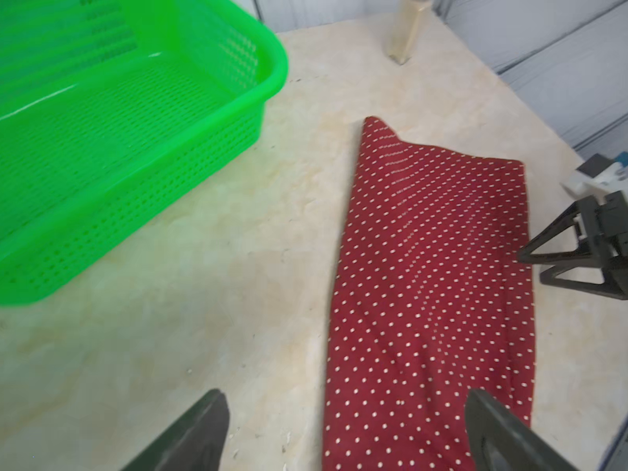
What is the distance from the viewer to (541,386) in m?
0.269

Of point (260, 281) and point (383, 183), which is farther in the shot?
point (383, 183)

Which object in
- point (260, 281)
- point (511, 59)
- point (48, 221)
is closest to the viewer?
point (48, 221)

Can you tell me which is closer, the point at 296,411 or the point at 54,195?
the point at 296,411

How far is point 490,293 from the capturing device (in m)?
0.299

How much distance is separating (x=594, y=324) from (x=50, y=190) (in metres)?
0.640

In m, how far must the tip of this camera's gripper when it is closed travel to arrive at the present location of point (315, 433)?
0.175

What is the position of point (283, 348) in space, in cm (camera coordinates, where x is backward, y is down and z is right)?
(-25.4, 10.2, -2.8)

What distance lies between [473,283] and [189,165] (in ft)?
1.101

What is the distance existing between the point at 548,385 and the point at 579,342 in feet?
0.255

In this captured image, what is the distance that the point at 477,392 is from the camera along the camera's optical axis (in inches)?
3.20

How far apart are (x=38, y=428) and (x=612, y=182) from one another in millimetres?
543

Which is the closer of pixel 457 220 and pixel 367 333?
pixel 367 333

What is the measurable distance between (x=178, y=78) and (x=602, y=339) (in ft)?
2.074

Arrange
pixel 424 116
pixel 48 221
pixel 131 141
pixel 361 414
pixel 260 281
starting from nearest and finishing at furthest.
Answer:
pixel 48 221
pixel 361 414
pixel 260 281
pixel 131 141
pixel 424 116

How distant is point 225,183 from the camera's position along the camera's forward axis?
0.319 metres

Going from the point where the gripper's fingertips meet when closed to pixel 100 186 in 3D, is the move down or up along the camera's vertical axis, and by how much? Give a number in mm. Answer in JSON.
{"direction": "up", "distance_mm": 85}

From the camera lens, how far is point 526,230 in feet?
1.130

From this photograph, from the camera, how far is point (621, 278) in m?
0.227

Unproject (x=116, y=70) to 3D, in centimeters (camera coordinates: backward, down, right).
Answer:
(-35.3, -19.1, -24.3)

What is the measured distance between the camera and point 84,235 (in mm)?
227

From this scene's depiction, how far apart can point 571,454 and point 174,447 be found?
38.4 cm

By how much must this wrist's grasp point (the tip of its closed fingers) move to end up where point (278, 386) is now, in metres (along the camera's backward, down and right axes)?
(-0.146, 0.076, -0.039)

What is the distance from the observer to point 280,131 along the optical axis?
0.366 m

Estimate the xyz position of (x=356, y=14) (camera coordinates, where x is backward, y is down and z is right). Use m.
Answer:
(-0.519, -0.403, 0.086)

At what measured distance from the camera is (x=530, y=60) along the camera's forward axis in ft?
1.586

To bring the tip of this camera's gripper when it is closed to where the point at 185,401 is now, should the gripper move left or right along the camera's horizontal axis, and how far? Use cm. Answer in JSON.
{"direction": "left", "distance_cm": 11.4}
